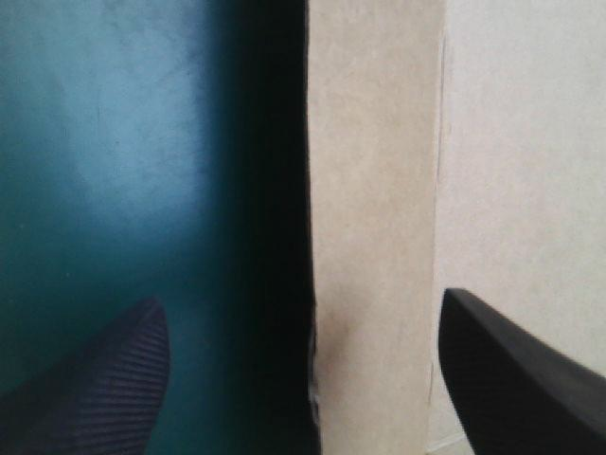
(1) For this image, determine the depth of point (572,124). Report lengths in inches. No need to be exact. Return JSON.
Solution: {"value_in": 10}
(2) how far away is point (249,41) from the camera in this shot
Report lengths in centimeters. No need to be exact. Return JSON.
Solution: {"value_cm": 16}
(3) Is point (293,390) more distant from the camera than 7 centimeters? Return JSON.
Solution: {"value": true}
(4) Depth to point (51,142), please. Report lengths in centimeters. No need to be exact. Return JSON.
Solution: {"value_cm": 14}
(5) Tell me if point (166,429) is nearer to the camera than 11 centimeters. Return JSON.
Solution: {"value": false}
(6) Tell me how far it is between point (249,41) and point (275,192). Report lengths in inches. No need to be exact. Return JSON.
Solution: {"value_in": 2}
